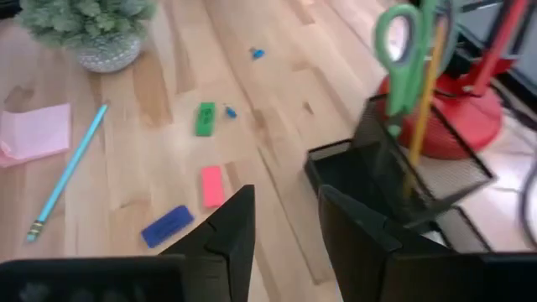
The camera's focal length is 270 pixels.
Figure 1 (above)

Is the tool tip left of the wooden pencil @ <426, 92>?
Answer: yes
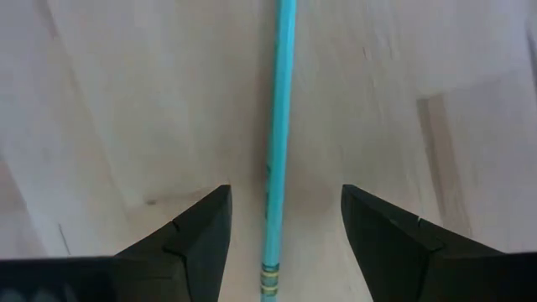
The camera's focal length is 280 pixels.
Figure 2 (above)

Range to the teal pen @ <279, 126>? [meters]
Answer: 0.112 metres from the camera.
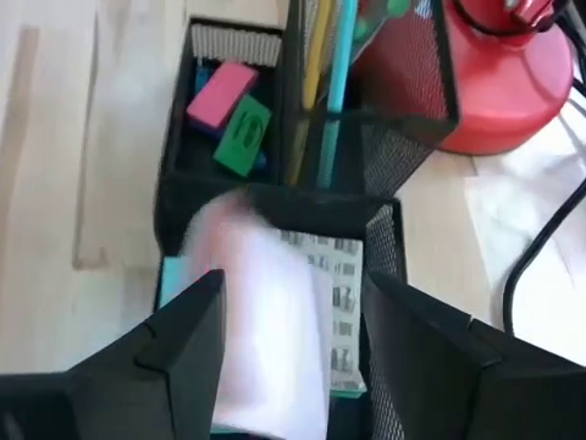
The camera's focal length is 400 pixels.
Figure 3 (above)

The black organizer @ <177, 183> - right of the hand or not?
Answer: no
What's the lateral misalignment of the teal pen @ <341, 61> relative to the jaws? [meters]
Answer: Best guess: 0.021 metres right.
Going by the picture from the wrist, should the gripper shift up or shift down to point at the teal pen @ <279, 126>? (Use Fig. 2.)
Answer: Head up to aim at the teal pen @ <279, 126>.
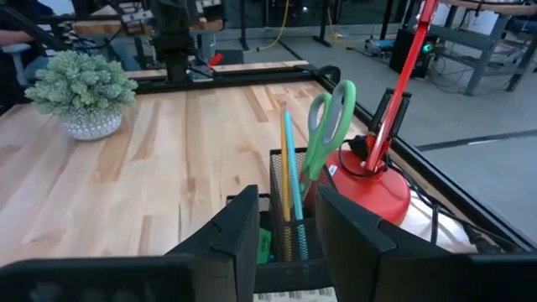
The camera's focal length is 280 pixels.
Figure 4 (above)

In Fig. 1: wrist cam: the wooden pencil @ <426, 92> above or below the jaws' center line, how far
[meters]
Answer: Jog 0.019 metres up.
